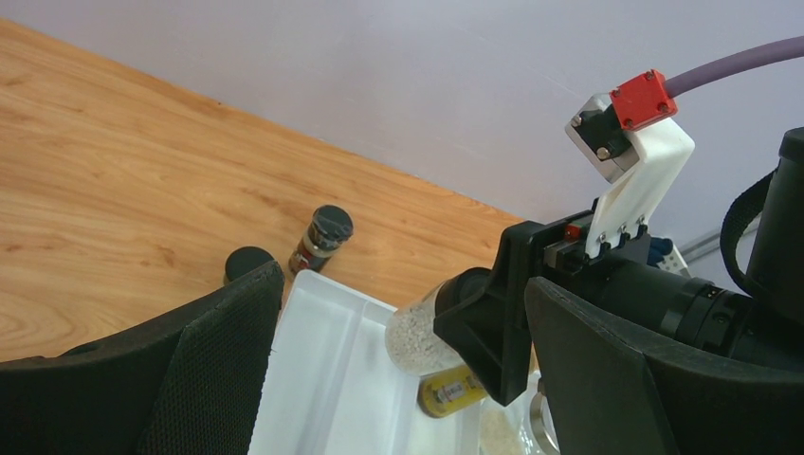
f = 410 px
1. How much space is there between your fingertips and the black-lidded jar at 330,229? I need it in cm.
~24.8 cm
